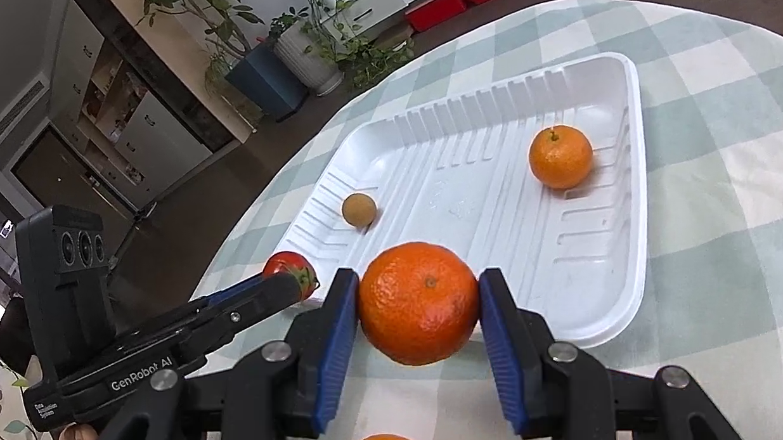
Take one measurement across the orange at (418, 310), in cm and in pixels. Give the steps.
True size ≈ 3.8 cm
Edge pixels: (418, 241), (418, 366)
Apparent size = 366 − 241 = 125 px
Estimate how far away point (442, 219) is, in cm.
26.3
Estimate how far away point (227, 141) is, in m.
3.151
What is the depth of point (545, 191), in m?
0.222
